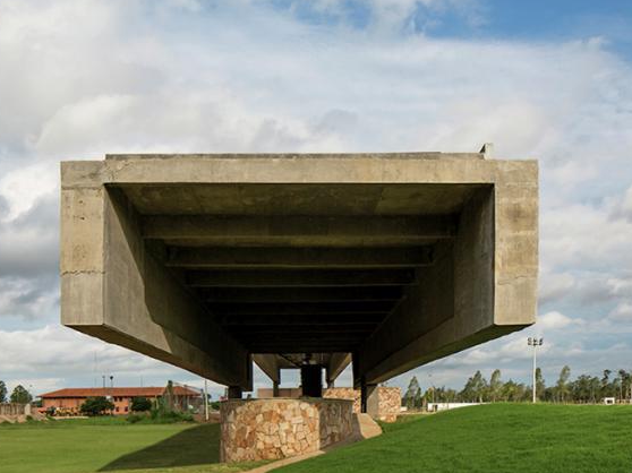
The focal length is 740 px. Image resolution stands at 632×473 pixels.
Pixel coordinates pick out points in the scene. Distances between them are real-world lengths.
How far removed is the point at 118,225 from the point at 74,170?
171 centimetres

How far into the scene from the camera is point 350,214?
778 inches

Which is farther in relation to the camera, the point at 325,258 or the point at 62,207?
the point at 325,258

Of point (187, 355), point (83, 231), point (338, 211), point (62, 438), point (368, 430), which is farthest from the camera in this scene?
point (62, 438)

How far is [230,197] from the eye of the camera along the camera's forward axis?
18362mm

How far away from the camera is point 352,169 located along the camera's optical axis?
1714 centimetres

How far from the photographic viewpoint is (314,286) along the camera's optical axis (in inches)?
1059

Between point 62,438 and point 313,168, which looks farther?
point 62,438

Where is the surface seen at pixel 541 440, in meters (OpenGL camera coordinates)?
(5.49, -4.97, -18.01)

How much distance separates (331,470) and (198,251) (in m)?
7.54

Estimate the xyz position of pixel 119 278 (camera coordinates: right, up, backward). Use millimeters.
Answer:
(-4704, -1017, -17599)

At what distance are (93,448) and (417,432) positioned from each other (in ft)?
68.3

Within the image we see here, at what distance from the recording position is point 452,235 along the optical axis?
20138mm

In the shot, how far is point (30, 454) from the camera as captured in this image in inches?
1378

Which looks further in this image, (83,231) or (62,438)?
(62,438)

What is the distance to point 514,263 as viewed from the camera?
16804 millimetres

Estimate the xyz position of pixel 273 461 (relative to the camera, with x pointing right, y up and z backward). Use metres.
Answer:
(-1.51, -8.01, -26.27)

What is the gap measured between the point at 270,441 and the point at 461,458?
10.7 meters

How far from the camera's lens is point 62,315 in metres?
16.4

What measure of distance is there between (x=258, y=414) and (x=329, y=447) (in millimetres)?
3368

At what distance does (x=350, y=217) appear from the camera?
2002cm

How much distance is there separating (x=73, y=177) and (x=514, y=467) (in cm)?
1163

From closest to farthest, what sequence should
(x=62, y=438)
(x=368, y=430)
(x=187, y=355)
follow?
(x=187, y=355) → (x=368, y=430) → (x=62, y=438)
